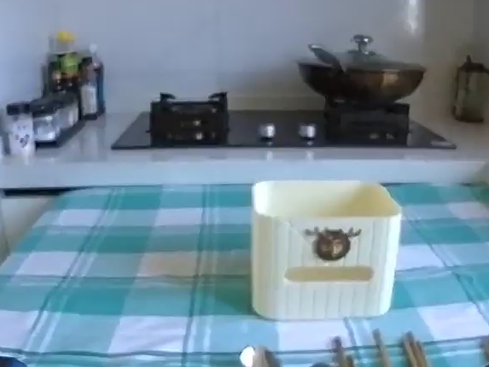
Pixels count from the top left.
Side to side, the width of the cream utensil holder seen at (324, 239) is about 16 centimeters.
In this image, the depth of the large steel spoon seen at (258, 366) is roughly 47 centimeters.
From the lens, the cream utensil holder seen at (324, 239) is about 55 centimeters away.
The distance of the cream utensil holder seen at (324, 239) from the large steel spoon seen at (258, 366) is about 15 centimeters.
